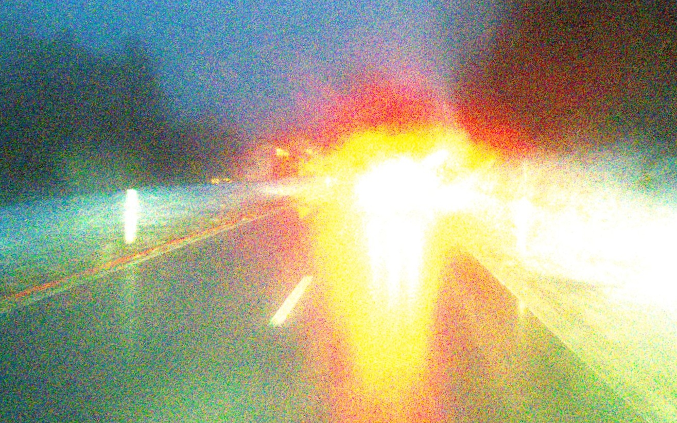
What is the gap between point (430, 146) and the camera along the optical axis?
64519 millimetres

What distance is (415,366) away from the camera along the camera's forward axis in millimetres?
6765

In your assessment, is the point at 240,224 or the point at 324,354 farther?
the point at 240,224

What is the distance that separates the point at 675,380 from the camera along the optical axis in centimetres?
581

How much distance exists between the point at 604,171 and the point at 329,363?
13764mm

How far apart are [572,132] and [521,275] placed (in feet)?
44.4

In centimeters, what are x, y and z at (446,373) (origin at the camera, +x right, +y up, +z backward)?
(83, -118, -635)

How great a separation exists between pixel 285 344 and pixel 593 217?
10.5 metres

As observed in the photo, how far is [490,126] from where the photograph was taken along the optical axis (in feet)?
175

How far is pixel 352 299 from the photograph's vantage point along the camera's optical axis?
33.0 ft

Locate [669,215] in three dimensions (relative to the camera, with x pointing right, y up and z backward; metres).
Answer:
(5.06, -0.07, -12.41)

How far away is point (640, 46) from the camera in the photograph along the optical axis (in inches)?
795

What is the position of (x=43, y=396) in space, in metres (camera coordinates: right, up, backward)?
(-1.98, -1.18, -5.83)

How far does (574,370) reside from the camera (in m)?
6.43

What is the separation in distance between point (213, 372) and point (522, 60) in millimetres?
34150

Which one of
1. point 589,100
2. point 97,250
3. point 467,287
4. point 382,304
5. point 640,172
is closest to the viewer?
point 382,304

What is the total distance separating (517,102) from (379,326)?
34217 millimetres

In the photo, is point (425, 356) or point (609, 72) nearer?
point (425, 356)

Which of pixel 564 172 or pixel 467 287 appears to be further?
pixel 564 172

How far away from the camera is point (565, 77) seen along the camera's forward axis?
31.3 meters

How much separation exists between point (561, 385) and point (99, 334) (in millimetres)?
4193

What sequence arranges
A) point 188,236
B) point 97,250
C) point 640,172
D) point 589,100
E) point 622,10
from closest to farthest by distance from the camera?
point 97,250 < point 640,172 < point 188,236 < point 622,10 < point 589,100

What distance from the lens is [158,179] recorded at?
51.8ft
